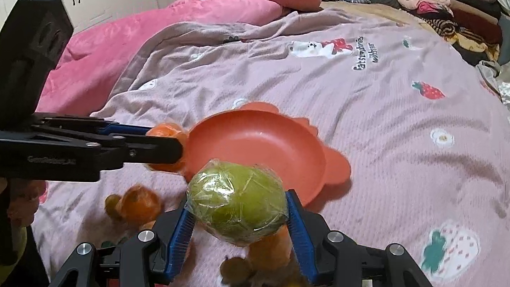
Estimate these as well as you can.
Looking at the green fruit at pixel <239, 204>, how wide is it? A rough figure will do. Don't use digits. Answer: five centimetres
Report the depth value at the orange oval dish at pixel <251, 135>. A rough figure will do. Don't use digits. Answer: twenty-five centimetres
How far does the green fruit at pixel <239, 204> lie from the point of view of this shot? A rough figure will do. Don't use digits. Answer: nine centimetres
